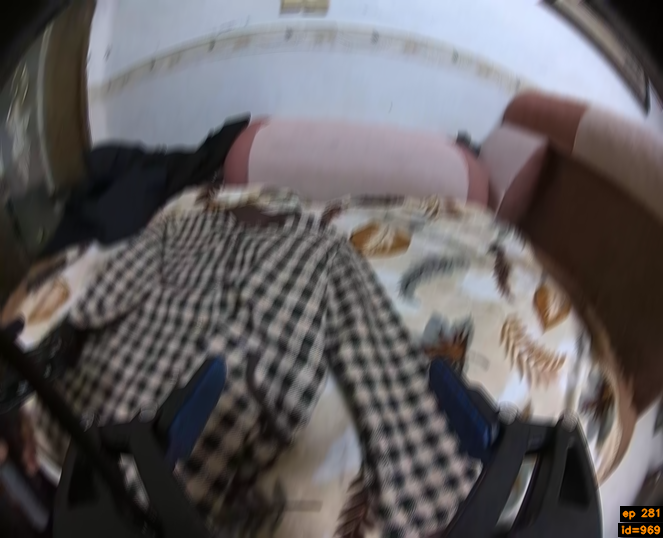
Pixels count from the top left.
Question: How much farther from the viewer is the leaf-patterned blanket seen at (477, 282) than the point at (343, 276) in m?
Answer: 0.061

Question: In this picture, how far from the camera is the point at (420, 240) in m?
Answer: 0.529

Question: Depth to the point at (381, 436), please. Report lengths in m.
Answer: 0.204

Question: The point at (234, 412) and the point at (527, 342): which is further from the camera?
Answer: point at (527, 342)

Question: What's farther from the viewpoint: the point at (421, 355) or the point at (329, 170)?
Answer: point at (329, 170)

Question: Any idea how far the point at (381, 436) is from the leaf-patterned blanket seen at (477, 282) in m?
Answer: 0.361

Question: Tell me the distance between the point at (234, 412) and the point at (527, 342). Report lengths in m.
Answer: 0.442

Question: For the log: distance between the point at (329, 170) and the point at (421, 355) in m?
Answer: 0.535

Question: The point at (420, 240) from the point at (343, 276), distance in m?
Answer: 0.257

